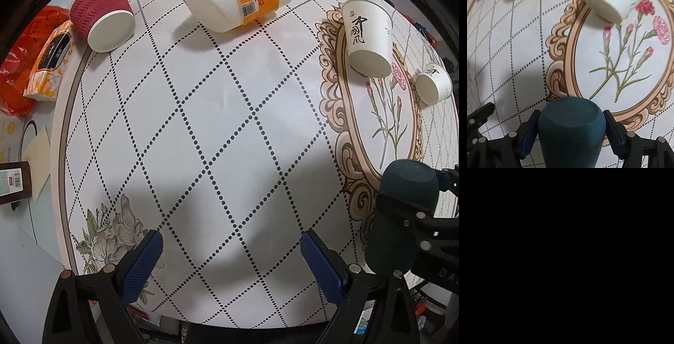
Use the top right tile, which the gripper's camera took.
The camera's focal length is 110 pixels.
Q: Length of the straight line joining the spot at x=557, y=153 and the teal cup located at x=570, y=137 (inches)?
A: 0.8 in
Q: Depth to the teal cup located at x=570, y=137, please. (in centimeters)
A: 7.5 cm
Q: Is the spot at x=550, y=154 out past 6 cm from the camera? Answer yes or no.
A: yes
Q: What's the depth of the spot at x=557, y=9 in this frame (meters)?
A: 0.160 m
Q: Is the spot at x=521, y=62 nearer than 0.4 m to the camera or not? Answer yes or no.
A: yes
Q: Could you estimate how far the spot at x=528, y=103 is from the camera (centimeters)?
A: 18.9 cm
